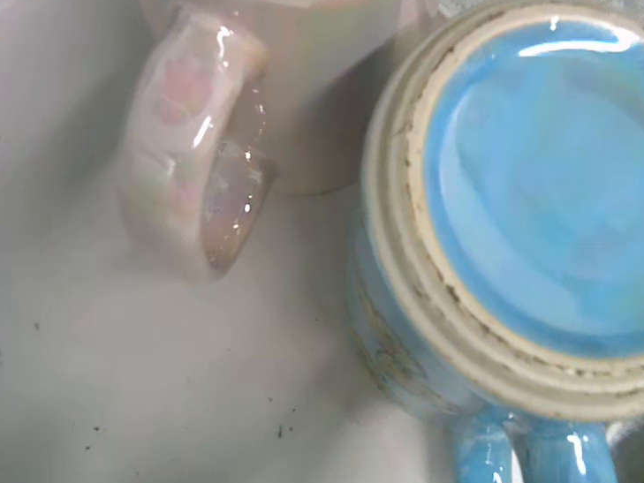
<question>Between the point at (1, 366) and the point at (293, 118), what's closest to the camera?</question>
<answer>The point at (293, 118) sits closer.</answer>
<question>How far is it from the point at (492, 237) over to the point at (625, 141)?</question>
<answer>It's about 3.4 cm.</answer>
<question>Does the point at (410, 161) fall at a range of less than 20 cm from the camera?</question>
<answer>Yes.</answer>
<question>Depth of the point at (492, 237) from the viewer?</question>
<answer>About 10.4 cm from the camera.</answer>
